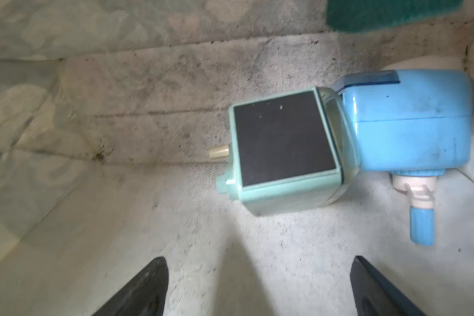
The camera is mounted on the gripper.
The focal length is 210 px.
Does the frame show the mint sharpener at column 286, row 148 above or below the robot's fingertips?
above
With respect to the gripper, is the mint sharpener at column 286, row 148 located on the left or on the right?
right
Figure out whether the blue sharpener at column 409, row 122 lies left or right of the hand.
right
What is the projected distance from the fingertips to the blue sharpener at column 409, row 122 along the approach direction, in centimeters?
approximately 4.7 cm
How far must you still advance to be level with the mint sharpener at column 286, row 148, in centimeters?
approximately 2.8 cm
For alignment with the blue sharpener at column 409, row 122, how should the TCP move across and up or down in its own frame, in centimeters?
7.9 cm to the right and 5.2 cm up
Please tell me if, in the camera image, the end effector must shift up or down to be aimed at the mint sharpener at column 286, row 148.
up
